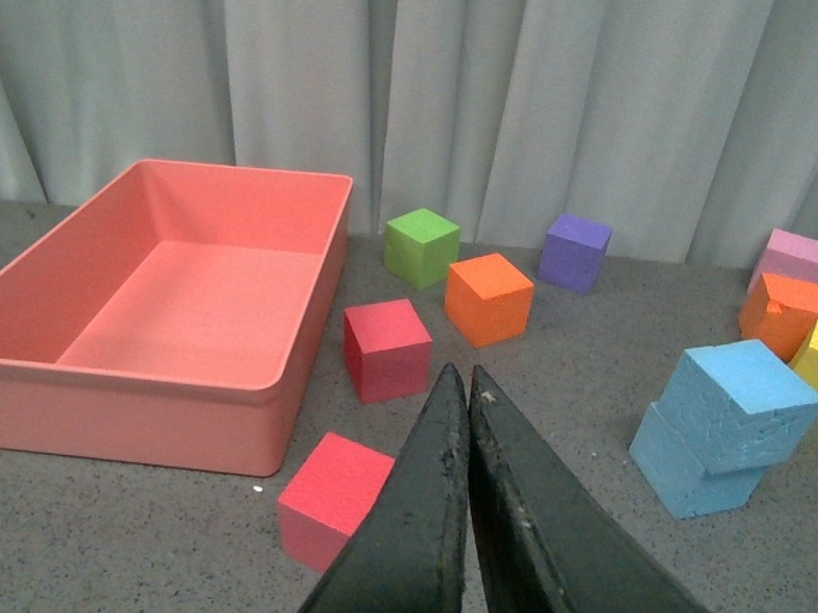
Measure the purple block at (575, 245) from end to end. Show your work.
Actual size ≈ 7.8 cm
Edges: (563, 285), (584, 219)
Apparent size = √((584 − 563)² + (285 − 219)²) = 69 px
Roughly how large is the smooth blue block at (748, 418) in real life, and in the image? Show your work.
Actual size ≈ 9.4 cm
Edges: (681, 357), (788, 455)
Apparent size = √((788 − 681)² + (455 − 357)²) = 145 px
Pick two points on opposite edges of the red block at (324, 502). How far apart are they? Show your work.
Actual size ≈ 8.1 cm
Edges: (288, 552), (366, 446)
Apparent size = √((366 − 288)² + (552 − 446)²) = 132 px
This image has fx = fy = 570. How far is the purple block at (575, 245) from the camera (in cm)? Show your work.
Depth = focal length × actual size / apparent size = 570 × 7.8 / 69 = 64.4 cm
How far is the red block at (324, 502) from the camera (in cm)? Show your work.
Depth = focal length × actual size / apparent size = 570 × 8.1 / 132 = 35.0 cm
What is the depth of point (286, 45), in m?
0.603
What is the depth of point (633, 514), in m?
0.403
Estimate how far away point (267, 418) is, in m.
0.364
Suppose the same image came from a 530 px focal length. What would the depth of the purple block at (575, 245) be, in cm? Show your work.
Depth = focal length × actual size / apparent size = 530 × 7.8 / 69 = 59.9 cm
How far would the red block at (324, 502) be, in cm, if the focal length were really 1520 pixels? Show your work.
Depth = focal length × actual size / apparent size = 1520 × 8.1 / 132 = 93.3 cm
